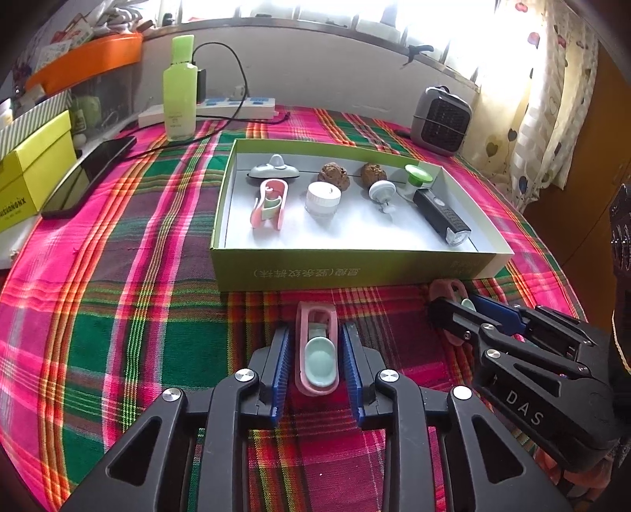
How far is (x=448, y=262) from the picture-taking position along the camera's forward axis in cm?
15.0

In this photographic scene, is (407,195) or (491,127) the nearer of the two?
(407,195)

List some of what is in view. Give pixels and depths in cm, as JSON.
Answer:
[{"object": "green box", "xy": [355, 268], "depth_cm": 13.7}]

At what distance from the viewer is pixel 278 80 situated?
44.5 centimetres

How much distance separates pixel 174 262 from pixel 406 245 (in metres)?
0.179

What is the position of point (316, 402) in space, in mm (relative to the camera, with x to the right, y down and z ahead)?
(1, 66, 107)

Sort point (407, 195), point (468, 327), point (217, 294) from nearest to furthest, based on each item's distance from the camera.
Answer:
point (468, 327)
point (217, 294)
point (407, 195)

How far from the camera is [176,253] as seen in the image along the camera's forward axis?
0.147 metres

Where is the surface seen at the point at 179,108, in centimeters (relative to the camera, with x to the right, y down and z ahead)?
(-17.6, -20.6, 22.8)

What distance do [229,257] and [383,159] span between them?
7.99 inches

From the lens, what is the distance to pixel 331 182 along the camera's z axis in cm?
20.0

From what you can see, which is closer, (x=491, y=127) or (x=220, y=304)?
(x=220, y=304)

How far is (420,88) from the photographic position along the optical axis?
0.488 meters

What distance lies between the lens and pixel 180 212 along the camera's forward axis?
17.4cm

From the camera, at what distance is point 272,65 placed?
41.2 centimetres

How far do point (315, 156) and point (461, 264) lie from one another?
167 millimetres

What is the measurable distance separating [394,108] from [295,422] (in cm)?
71.1

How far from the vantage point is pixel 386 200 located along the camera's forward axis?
214mm
